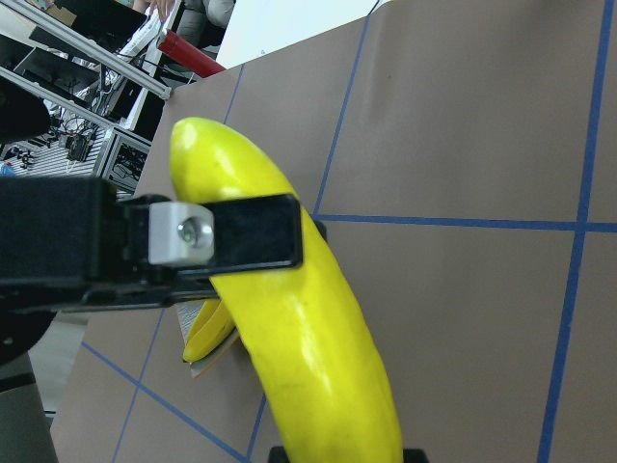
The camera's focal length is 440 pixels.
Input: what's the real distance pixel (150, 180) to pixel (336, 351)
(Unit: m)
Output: Roughly 1.263 m in a straight line.
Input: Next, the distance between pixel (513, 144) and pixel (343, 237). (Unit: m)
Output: About 0.274 m.
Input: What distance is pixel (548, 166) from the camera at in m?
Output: Roughly 0.510 m.
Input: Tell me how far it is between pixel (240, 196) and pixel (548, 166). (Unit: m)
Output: My estimate is 0.474 m.
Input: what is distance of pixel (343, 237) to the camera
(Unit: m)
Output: 0.697 m from the camera.
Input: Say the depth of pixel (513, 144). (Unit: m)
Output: Around 0.548 m.
